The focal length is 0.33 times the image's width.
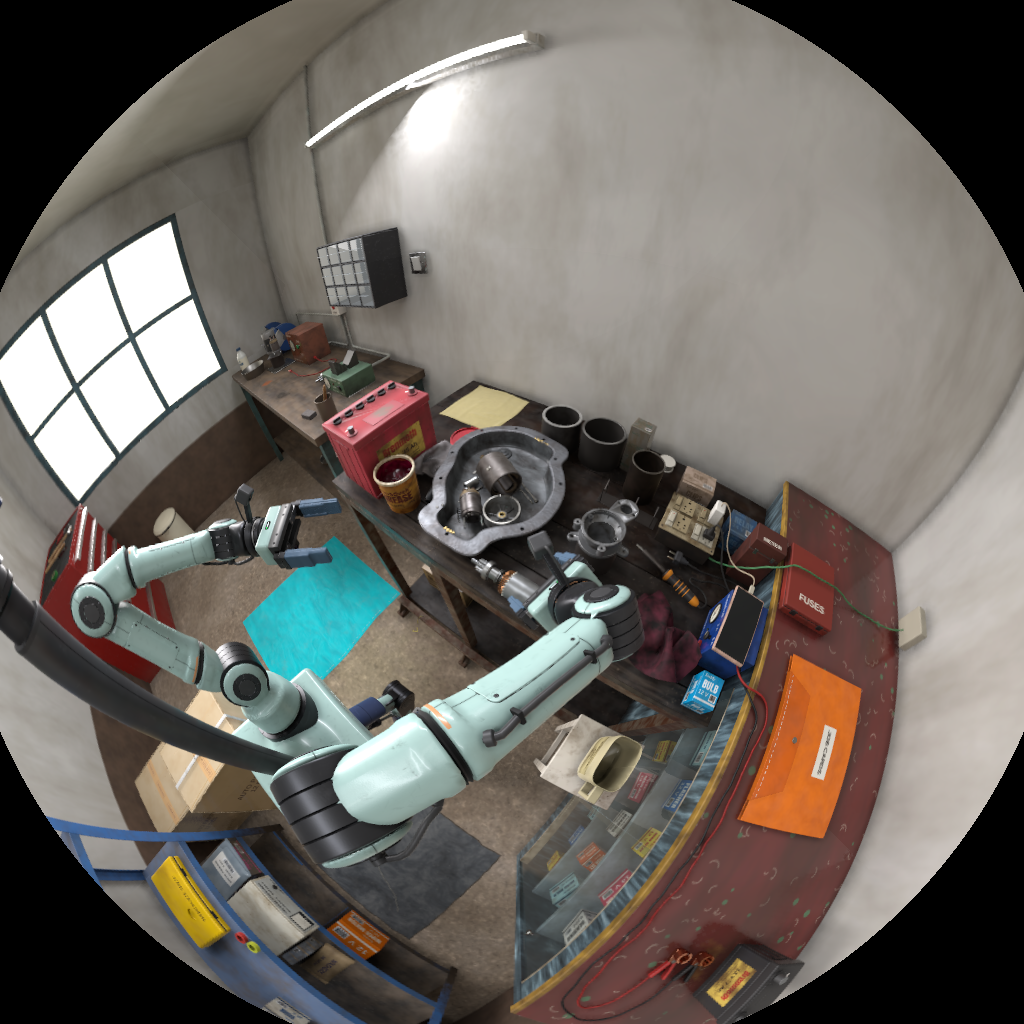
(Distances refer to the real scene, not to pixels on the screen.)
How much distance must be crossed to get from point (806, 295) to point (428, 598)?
1701mm

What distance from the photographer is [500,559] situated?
72.8 centimetres

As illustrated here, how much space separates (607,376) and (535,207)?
0.533 meters

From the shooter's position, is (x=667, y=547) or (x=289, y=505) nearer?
(x=289, y=505)

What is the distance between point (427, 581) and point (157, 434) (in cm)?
224.2

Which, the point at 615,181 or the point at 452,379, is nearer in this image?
the point at 615,181

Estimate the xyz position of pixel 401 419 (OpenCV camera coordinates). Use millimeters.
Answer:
(-275, -230, 783)

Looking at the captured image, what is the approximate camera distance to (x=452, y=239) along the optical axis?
822mm

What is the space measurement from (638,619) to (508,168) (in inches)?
41.83

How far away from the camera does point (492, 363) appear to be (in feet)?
3.675

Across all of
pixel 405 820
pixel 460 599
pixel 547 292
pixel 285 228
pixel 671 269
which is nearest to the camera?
pixel 405 820

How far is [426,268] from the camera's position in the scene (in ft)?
3.127

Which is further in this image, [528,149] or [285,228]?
[285,228]

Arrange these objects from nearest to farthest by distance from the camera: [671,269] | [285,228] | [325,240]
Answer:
[671,269] < [325,240] < [285,228]

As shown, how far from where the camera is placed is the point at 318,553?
0.440 meters

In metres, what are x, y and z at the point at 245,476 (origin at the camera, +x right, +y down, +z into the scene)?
(-2.209, -0.294, 2.163)

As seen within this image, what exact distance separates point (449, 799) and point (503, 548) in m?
1.145

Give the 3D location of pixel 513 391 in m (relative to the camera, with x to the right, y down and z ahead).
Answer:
(0.005, -0.433, 1.156)

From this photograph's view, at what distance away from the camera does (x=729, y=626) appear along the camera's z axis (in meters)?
0.485

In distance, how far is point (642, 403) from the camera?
0.880m

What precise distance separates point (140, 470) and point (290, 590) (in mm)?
1566

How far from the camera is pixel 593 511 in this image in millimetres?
655

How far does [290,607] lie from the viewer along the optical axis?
5.039ft
